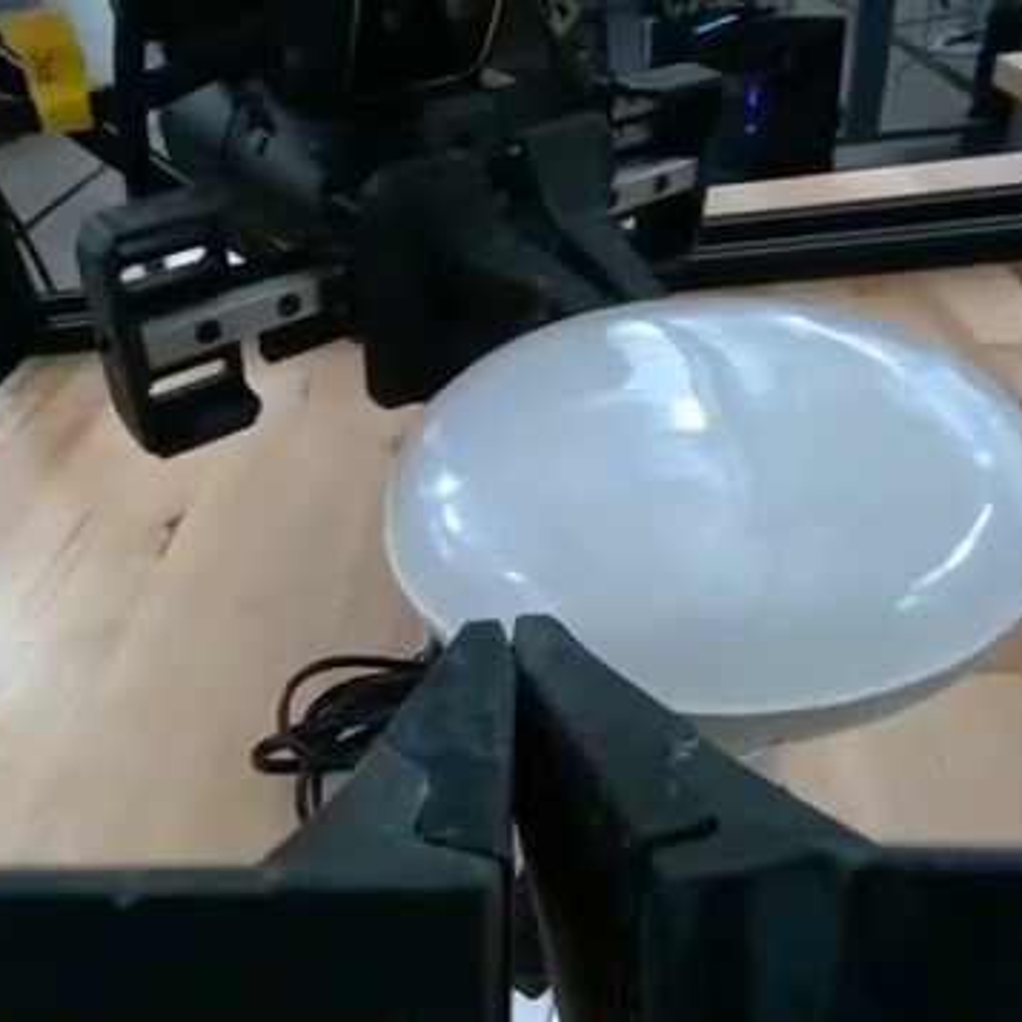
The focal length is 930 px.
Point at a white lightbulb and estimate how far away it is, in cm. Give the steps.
Position in the image: (725, 476)
Edge pixels: (442, 394), (1019, 617)
Size in pixels = sqrt((1019 - 442)**2 + (617 - 394)**2) = 619 px
True size ~ 9.6 cm
Distance = focal length * true size / size in pixels = 930 * 9.6 / 619 = 14.4 cm
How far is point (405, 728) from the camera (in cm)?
7.5
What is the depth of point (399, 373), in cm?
22.7
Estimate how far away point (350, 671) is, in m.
0.34
